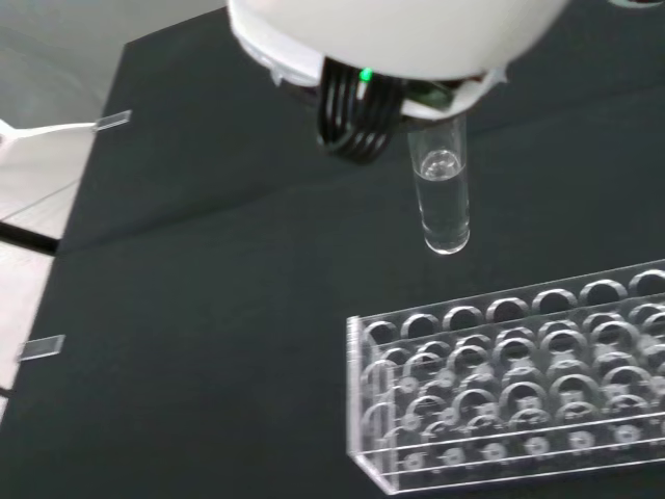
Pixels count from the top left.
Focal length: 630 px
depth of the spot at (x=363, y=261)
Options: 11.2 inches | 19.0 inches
19.0 inches
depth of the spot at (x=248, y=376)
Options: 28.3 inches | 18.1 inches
18.1 inches
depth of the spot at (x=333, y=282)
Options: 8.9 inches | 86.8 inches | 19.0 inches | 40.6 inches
19.0 inches
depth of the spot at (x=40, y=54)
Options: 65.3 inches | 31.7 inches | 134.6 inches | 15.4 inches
65.3 inches
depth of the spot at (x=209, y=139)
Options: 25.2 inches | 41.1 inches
25.2 inches
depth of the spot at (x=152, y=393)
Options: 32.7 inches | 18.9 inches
18.9 inches
